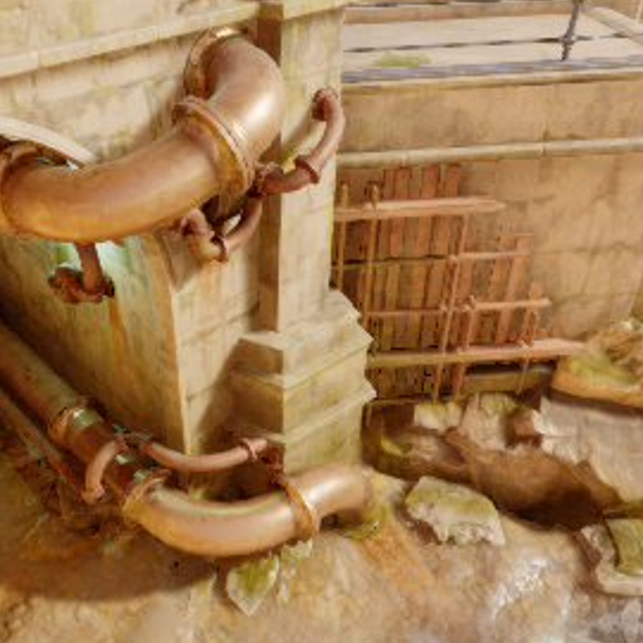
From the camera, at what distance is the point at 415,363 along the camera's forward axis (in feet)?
29.1

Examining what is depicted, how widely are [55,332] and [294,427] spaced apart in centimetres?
348

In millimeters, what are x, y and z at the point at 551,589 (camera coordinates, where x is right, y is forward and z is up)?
(2438, 8486, -2940)

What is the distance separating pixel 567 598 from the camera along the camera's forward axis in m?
8.45

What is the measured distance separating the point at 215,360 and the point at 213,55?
9.36 ft

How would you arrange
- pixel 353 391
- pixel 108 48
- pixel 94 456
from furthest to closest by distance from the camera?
pixel 353 391, pixel 94 456, pixel 108 48

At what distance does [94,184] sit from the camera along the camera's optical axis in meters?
4.93

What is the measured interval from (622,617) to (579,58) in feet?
18.9

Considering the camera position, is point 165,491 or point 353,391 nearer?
point 165,491

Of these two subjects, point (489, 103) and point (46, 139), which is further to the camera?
point (489, 103)

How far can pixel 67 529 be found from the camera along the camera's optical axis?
809 cm

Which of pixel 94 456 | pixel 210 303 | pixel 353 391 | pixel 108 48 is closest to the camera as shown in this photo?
pixel 108 48

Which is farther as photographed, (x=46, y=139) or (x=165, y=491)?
(x=165, y=491)

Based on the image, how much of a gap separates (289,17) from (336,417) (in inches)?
157

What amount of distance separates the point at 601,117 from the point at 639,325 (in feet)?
8.89

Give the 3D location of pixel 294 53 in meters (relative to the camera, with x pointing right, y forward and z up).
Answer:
(-0.26, 6.13, 2.08)

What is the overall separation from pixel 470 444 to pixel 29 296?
5.73m

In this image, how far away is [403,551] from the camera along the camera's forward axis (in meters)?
8.51

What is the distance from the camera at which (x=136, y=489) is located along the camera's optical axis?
737 cm

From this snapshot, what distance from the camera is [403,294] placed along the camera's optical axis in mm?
8603

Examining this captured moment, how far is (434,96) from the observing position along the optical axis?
742 centimetres

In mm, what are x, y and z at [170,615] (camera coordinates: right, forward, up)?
(-1584, 7546, -3047)

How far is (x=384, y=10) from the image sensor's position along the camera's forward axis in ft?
29.7
